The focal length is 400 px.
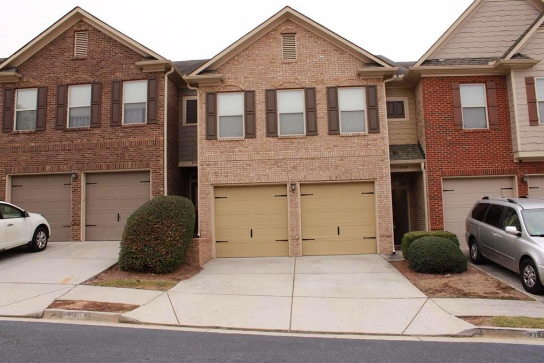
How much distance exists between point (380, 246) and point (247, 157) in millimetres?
5143

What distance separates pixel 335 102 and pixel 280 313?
804 cm

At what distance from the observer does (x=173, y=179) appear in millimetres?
14229

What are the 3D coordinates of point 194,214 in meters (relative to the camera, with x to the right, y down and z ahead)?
(-2.22, 0.94, 11.38)

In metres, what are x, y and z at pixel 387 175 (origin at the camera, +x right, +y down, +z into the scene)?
(3.72, -0.19, 12.78)

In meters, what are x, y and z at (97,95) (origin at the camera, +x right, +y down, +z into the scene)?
(-6.09, -3.00, 13.90)

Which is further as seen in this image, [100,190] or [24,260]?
[100,190]

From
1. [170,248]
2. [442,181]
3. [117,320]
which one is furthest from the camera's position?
[442,181]

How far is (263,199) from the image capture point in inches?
515

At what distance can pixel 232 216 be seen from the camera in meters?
13.1

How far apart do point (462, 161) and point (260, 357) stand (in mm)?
10568

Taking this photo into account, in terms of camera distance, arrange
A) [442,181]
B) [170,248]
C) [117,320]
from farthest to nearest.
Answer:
1. [442,181]
2. [170,248]
3. [117,320]

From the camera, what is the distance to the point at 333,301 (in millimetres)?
7821

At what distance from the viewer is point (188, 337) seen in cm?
599

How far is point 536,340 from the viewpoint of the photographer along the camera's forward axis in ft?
19.9

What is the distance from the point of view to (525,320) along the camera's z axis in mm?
6565

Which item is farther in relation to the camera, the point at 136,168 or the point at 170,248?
the point at 136,168

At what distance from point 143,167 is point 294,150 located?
511cm

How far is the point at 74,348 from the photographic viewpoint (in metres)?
5.40

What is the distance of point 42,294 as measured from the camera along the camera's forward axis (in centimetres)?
822

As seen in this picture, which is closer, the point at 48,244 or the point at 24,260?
the point at 24,260

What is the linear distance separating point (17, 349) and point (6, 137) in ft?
36.8

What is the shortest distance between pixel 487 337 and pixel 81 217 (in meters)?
12.3
